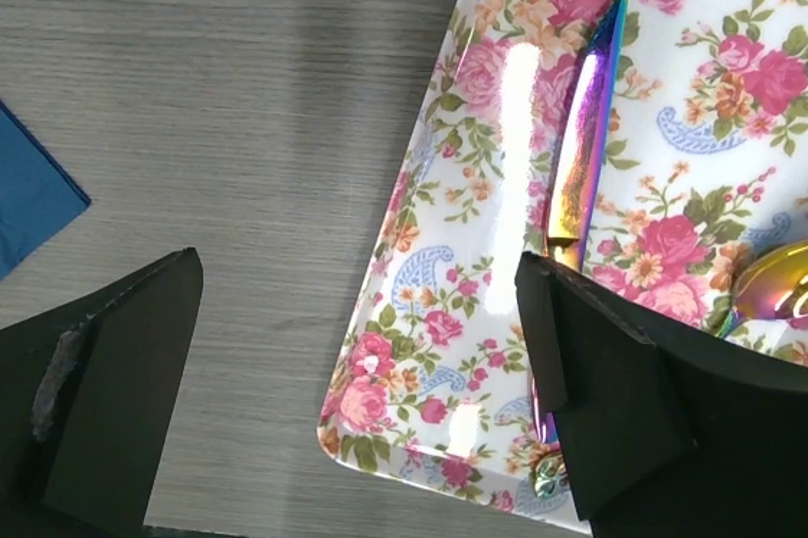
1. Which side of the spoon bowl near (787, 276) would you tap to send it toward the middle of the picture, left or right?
right
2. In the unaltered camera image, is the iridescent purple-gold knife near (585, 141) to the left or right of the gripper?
right
